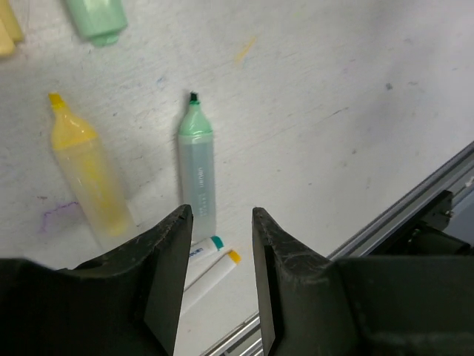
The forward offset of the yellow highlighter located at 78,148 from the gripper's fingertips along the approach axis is 2.7 cm.
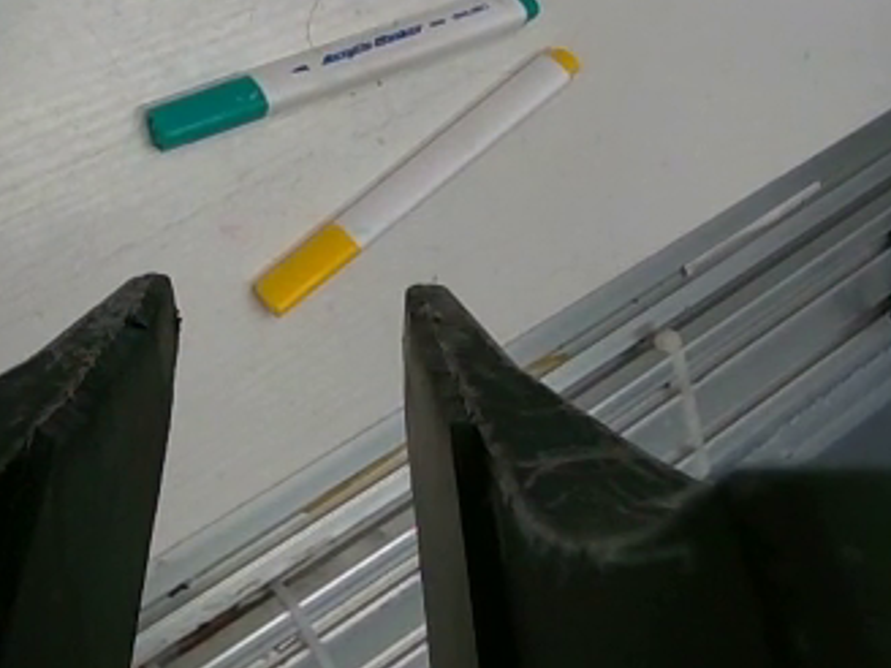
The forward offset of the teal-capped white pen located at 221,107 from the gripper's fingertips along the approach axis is 11.3 cm.
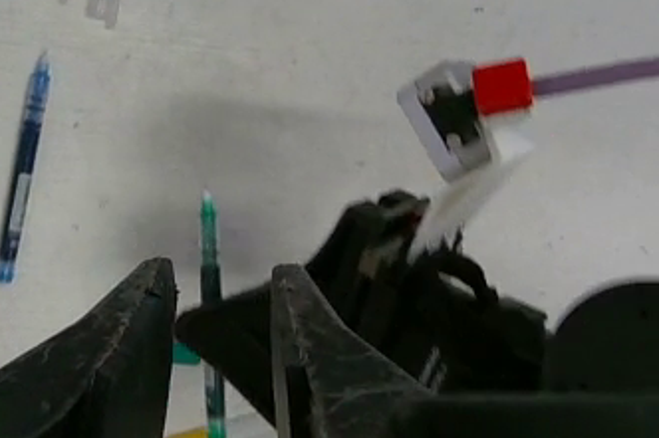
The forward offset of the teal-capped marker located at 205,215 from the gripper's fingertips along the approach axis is 19.1 cm.
